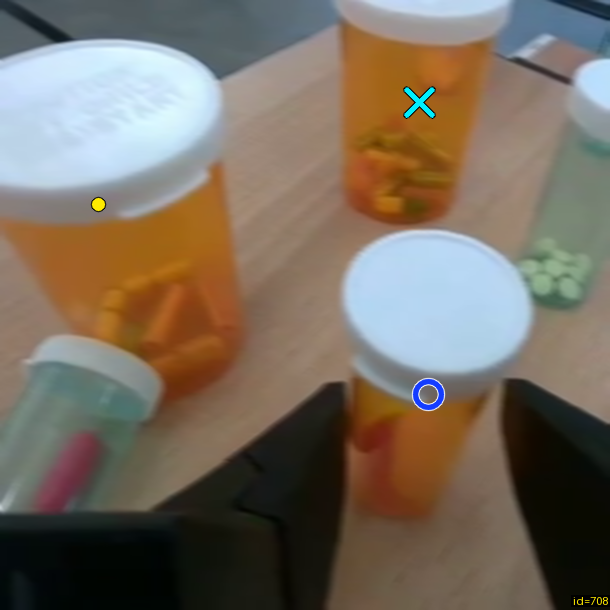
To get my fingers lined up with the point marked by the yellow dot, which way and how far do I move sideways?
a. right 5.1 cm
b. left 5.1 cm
b
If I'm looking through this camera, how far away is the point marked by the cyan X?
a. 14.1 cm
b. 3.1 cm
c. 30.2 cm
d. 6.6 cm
a
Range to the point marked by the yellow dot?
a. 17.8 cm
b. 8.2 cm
b
